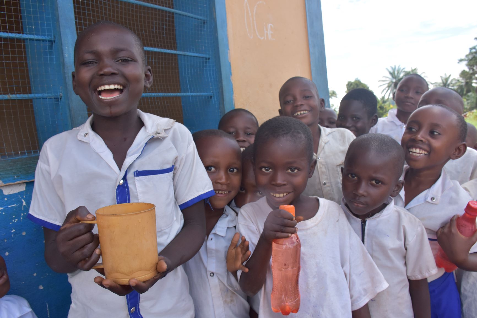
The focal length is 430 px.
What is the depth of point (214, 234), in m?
1.03
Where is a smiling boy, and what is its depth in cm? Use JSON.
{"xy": [323, 137], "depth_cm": 135.1}
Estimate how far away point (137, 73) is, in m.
0.86
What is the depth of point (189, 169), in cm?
91.9
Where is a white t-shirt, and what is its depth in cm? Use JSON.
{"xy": [320, 262], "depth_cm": 91.4}
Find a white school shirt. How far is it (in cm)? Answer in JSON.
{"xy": [394, 256], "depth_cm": 99.0}
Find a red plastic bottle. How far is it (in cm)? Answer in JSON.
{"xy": [286, 272], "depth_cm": 87.1}
